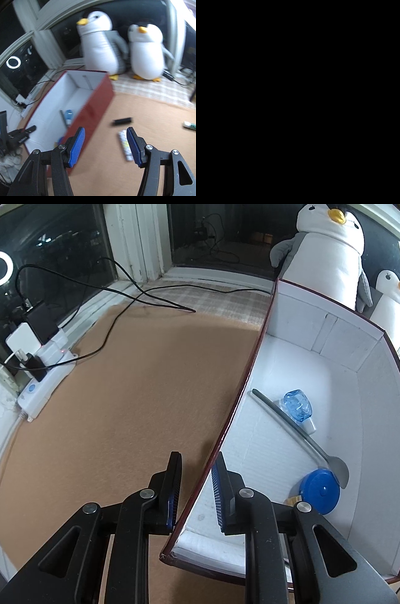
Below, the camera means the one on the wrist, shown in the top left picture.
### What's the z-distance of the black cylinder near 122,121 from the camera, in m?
0.241 metres or so.

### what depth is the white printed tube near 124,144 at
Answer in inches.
The camera is 8.0 inches from the white printed tube near 124,144.

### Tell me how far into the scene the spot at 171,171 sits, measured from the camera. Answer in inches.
The depth is 1.5 inches.

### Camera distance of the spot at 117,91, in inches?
It's 13.0 inches away.

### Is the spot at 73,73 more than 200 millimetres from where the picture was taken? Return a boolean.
True

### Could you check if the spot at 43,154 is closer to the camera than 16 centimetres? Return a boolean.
True

